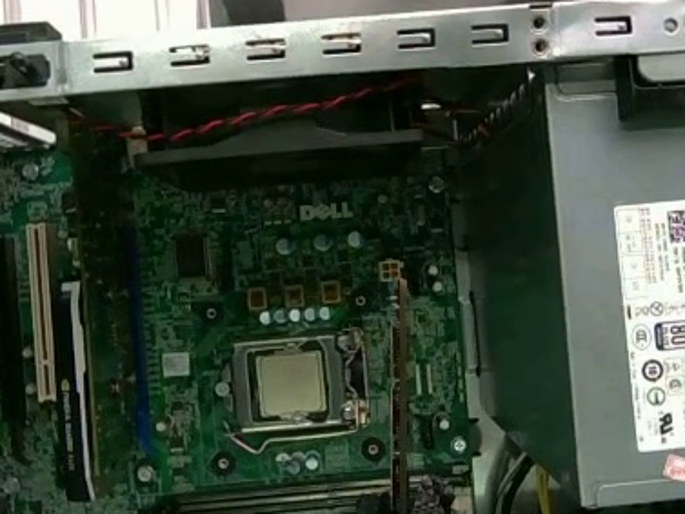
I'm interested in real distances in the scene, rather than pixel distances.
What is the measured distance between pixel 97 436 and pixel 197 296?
92 mm

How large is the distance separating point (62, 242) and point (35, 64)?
162 millimetres

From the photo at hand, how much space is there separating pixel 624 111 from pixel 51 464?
306 mm

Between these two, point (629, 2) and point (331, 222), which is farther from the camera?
point (331, 222)

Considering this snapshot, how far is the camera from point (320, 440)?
1.185 feet

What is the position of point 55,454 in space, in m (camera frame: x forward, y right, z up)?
(0.357, -0.141, -0.097)

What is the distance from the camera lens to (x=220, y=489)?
14.18 inches

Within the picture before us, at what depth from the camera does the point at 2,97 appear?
0.676 feet

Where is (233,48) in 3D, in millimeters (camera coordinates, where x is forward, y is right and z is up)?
(207, -31, 60)

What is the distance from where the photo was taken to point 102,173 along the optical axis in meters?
0.322

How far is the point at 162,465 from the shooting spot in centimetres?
36.0

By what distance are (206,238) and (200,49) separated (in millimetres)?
165

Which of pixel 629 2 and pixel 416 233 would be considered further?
pixel 416 233

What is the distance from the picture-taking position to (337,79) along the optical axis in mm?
211

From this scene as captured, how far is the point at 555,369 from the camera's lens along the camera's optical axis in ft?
0.785

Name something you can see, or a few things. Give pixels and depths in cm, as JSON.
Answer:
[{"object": "power supply", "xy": [647, 326], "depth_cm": 22.4}, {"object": "motherboard", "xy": [266, 291], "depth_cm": 36.0}]

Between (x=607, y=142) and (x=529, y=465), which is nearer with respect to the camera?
(x=607, y=142)

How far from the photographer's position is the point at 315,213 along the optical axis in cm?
36.3
